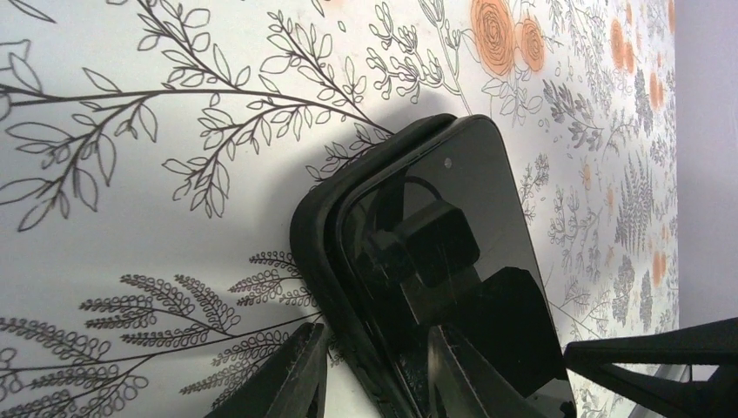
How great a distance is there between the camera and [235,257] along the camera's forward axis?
84mm

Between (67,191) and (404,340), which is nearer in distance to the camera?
(67,191)

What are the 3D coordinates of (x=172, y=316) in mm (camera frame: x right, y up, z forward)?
(-40, -22, 75)

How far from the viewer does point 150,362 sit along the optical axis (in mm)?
72

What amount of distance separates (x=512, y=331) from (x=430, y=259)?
48 mm

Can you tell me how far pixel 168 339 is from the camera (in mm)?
75

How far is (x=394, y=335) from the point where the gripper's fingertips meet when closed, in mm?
5

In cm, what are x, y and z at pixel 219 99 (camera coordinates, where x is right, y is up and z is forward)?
(-3.3, 2.4, 8.2)

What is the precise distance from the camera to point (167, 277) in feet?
0.245

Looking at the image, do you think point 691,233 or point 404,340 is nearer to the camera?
point 404,340

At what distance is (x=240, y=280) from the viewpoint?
8.5 cm

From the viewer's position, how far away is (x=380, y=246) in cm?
9.3

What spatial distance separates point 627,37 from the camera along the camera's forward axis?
332 millimetres

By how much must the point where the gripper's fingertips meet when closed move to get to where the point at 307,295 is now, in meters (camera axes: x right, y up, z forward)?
(-0.018, 0.012, 0.002)

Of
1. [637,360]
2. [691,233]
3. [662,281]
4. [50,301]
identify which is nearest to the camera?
[50,301]

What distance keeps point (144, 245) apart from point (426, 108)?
0.318 feet

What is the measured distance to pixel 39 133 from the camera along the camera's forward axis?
6.2 centimetres

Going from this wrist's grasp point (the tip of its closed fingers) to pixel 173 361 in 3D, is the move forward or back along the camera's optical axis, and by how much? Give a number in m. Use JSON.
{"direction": "back", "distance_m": 0.020}

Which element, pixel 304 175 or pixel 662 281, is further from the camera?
pixel 662 281

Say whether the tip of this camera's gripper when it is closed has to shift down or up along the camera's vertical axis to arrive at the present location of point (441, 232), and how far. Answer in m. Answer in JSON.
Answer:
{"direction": "up", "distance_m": 0.027}

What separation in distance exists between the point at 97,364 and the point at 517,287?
0.117 m

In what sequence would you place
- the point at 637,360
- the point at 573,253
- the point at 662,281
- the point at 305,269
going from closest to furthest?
the point at 305,269 → the point at 637,360 → the point at 573,253 → the point at 662,281

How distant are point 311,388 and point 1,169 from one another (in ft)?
0.223

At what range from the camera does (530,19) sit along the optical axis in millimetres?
193

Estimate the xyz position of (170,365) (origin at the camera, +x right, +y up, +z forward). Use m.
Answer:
(-0.040, -0.032, 0.075)

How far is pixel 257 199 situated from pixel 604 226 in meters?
0.277

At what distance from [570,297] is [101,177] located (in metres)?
0.242
